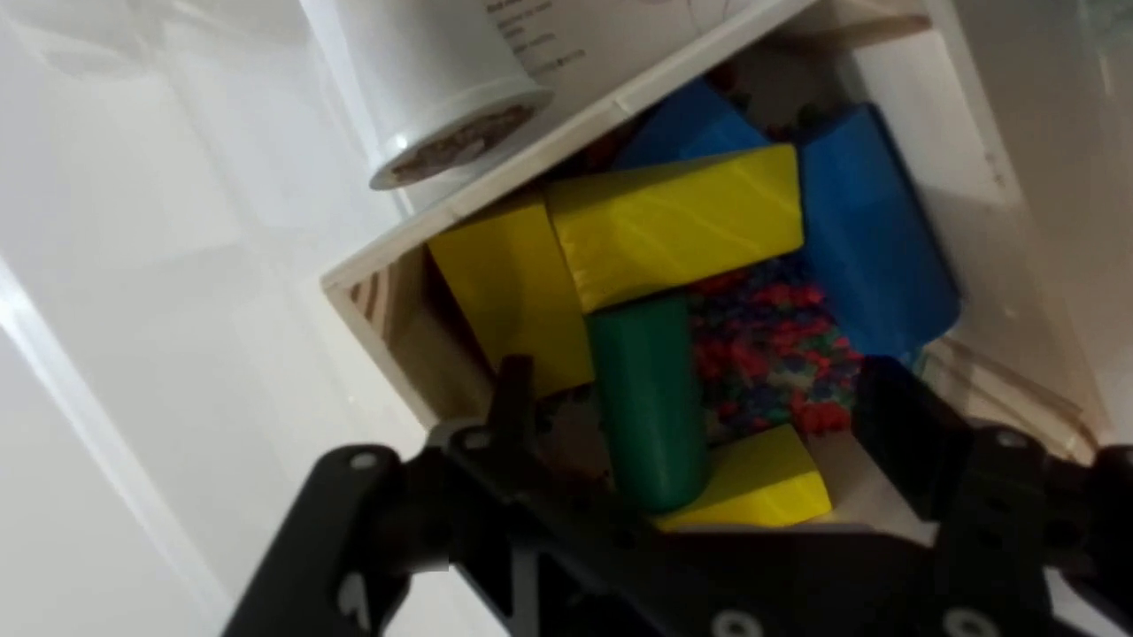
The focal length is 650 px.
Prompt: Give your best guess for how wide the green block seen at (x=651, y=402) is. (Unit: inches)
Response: 1in.

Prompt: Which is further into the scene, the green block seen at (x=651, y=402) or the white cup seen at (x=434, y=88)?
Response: The green block.

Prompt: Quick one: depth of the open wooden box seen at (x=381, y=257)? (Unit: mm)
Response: 134mm.

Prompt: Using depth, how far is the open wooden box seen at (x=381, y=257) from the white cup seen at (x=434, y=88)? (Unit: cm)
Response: 4cm.

